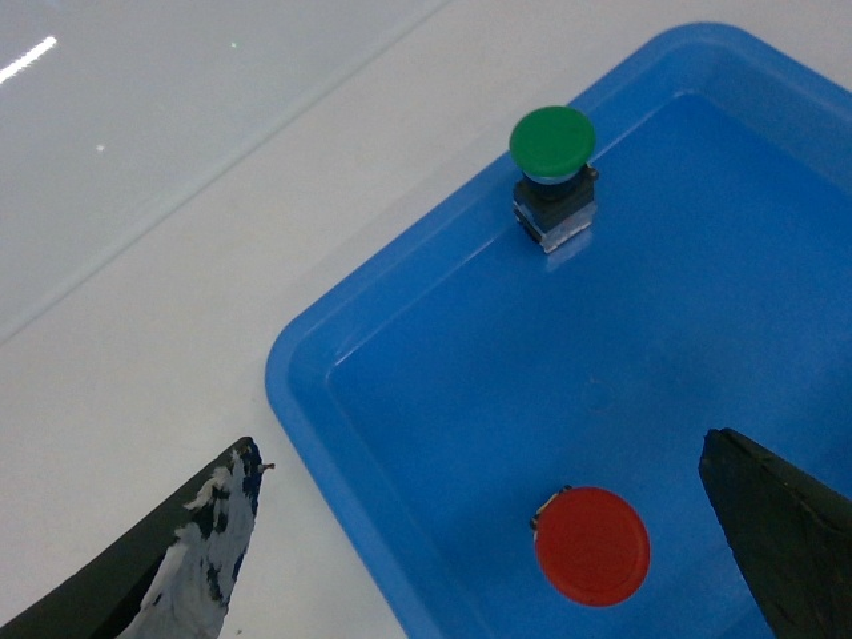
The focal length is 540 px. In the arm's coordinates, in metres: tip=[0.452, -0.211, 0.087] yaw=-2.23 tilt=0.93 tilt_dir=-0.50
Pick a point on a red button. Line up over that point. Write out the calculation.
Red button: at (593, 546)
Going straight down, the gripper lands at: (539, 508)
Offset right in the picture ~ 0.021 m
Offset up in the picture ~ -0.017 m
Picture right, in the arm's axes = (cos(yaw), sin(yaw)) = (cos(-2.23), sin(-2.23)) = (-0.612, -0.790)
Picture up, in the arm's axes = (-sin(yaw), cos(yaw)) = (0.790, -0.612)
Move = offset right * picture right + offset up * picture up = 0.021 * (-0.612, -0.790) + (-0.017) * (0.790, -0.612) = (-0.026, -0.006) m
Goal = tip + move = (0.452, -0.211) + (-0.026, -0.006) = (0.426, -0.217) m
Distance to move = sqrt((-0.026)**2 + (-0.006)**2) = 0.027 m
Lined up already (within 0.02 m)? 0.027 >= 0.02, so no
